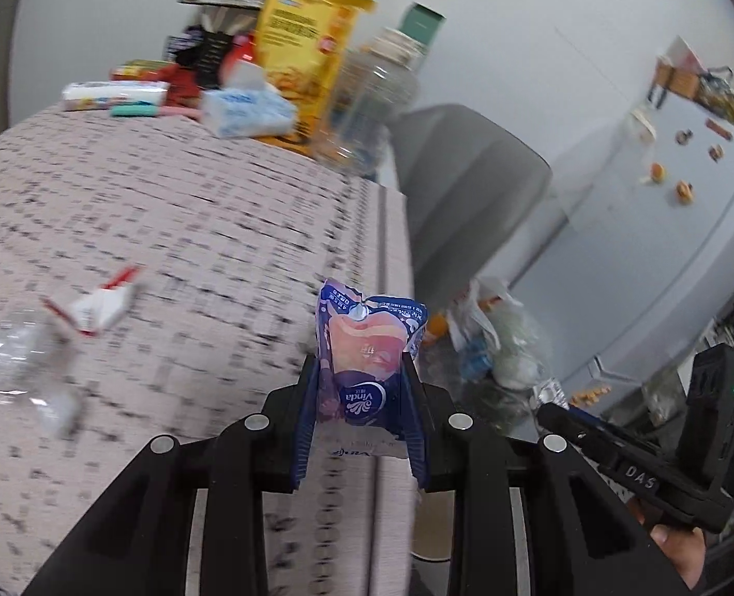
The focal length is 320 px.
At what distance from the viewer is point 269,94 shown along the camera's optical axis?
0.404m

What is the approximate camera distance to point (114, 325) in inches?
6.55

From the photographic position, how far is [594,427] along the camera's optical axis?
0.152 meters

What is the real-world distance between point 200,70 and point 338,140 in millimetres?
497

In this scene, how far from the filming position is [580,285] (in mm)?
873

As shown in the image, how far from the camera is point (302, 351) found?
22.7 cm

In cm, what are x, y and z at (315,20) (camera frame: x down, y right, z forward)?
(-51.3, -9.0, 41.8)

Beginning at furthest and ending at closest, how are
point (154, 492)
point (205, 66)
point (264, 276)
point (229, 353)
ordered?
point (205, 66), point (264, 276), point (229, 353), point (154, 492)

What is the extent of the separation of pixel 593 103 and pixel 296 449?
3.779 feet

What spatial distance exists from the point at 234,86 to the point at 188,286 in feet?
1.080

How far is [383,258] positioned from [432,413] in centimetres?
27.2

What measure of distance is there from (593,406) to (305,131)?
4.161 feet

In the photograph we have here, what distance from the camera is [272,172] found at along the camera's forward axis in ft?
1.217

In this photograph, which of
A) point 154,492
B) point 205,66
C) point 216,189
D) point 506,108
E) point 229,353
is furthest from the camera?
point 506,108

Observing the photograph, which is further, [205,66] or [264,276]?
[205,66]

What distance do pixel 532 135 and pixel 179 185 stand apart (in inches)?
37.77

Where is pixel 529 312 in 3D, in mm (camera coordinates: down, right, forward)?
(61, 605, 1077)

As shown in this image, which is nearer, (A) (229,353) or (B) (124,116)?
(A) (229,353)

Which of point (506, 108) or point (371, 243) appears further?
point (506, 108)

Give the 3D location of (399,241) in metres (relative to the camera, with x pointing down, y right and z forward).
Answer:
(-0.069, 0.040, 0.386)

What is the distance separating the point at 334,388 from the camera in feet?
0.397

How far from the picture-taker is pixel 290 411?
0.269 ft

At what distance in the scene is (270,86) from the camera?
409 millimetres
